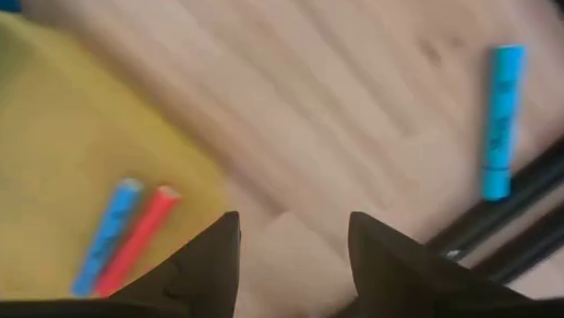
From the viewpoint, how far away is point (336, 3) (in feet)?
0.828

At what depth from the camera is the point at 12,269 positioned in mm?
297

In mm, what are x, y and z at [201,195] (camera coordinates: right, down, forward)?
(-68, 30, 290)

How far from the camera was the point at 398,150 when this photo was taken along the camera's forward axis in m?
0.292

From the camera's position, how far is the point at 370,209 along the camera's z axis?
0.308m

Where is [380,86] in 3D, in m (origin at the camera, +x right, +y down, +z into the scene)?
(0.074, -0.055, 0.274)

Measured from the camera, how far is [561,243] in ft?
1.023

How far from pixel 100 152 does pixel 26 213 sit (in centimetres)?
8.9

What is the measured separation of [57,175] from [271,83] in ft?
0.615

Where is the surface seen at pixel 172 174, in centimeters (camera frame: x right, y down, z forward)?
(-8.9, 1.3, 28.2)

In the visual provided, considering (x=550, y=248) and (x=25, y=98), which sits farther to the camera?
(x=550, y=248)

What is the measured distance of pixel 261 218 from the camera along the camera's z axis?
0.302 metres

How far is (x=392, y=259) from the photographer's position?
0.256ft

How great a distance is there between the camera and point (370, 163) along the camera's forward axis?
0.294 metres

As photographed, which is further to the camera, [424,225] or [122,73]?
[424,225]

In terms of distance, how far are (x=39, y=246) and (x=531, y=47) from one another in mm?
430

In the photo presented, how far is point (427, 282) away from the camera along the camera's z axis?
0.066 m

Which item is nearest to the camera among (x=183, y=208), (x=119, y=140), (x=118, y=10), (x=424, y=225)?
(x=118, y=10)

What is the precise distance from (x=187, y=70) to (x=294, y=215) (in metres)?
0.147

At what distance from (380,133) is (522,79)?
114 mm

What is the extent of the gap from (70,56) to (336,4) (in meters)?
0.182

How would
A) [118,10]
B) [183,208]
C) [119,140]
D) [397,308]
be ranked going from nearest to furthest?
[397,308] < [118,10] < [119,140] < [183,208]
